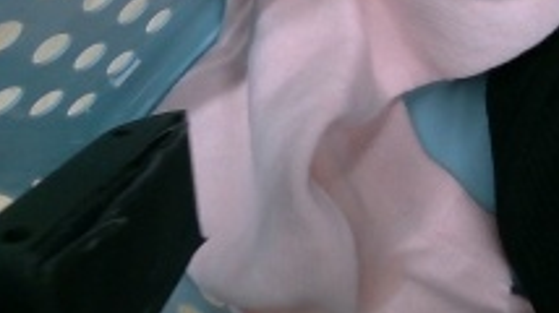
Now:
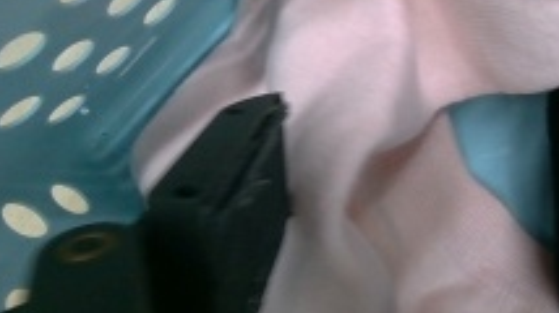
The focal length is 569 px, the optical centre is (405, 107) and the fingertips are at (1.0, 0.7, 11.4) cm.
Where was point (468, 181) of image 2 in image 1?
[423, 158]
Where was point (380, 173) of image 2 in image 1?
[348, 151]
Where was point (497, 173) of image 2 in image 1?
[448, 151]
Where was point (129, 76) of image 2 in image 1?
[134, 77]
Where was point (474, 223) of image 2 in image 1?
[428, 194]
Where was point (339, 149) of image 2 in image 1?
[305, 123]
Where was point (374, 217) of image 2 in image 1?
[342, 188]
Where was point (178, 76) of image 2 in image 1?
[174, 78]
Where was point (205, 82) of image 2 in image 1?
[195, 82]
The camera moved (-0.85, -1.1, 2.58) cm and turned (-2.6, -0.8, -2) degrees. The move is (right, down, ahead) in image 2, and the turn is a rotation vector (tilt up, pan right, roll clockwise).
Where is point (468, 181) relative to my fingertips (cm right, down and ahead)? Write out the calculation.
Same point in image 1: (423, 158)
Lens distortion: small
Without the rotation = (423, 158) rotated by (2.6, 0.8, 2) degrees = (430, 133)
Shift in y = 133 - 181 = -48 px
Pixels from centre = 133 - 107 = 26 px
Depth = (focal length · move down - pixels from centre · move ahead) / shift = (569 · (-1.1) - 26 · 2.58) / (-48) = (-625.9 - 67.08) / (-48) = -692.98 / (-48) = 14.4 cm
Right of the camera = (x - centre x) · depth / focal length = (468 - 405) · 14.4 / 569 = 1.6 cm
Down from the camera = (y - centre y) · depth / focal length = (181 - 107) · 14.4 / 569 = 1.9 cm
Offset = (right, down, depth) - fingertips = (1.6, 1.9, 14.4) - (1.0, 0.7, 11.4) = (0.6, 1.2, 3.0) cm
If I closed now, would that point be between the fingertips? no
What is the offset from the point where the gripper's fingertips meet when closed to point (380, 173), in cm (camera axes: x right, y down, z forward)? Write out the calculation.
Same point in image 1: (348, 151)
Lens distortion: small
Without the rotation = (348, 151) rotated by (2.6, 0.8, 2) degrees = (355, 123)
Shift in y = 123 - 173 = -50 px
Pixels from centre = 123 - 107 = 16 px
Depth = (focal length · move down - pixels from centre · move ahead) / shift = (569 · (-1.1) - 16 · 2.58) / (-50) = (-625.9 - 41.28) / (-50) = -667.18 / (-50) = 13.3 cm
Right of the camera = (x - centre x) · depth / focal length = (380 - 405) · 13.3 / 569 = -0.6 cm
Down from the camera = (y - centre y) · depth / focal length = (173 - 107) · 13.3 / 569 = 1.5 cm
Offset = (right, down, depth) - fingertips = (-0.6, 1.5, 13.3) - (1.0, 0.7, 11.4) = (-1.6, 0.8, 1.9) cm
If I closed now, would that point be between the fingertips? no
